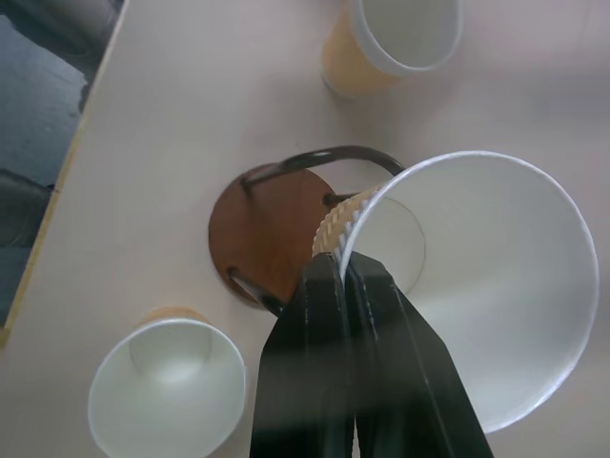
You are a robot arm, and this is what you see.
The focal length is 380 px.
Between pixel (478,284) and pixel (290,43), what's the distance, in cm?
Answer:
That's roughly 24.0 cm.
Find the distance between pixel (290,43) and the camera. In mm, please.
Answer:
That's 291 mm.
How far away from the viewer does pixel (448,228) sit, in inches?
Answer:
About 5.6 in.
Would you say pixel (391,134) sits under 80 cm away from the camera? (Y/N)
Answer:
Y.
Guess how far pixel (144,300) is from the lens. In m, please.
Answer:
Somewhere near 0.256 m.
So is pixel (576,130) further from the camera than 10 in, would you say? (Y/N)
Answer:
Y.
